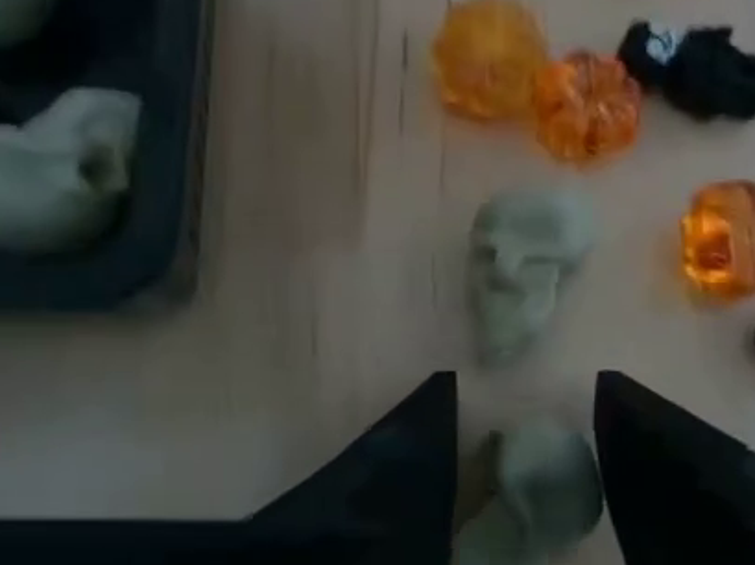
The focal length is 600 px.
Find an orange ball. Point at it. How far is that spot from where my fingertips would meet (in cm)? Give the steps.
Where the fingertips would meet: pixel (524, 395), depth ≈ 10.9 cm
Orange ball: pixel (584, 85), depth ≈ 12.4 cm
Ahead = object depth − fingertip depth = 12.4 − 10.9 = 1.5 cm
Right of the fingertips ≈ 1.4 cm
Down from the fingertips ≈ -6.1 cm
Straight-line distance = √(ahead² + right² + down²) = √(1.5² + 1.4² + (-6.1)²) = 6.4 cm
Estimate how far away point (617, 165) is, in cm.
12.8
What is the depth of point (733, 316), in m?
0.122
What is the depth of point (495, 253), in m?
0.104
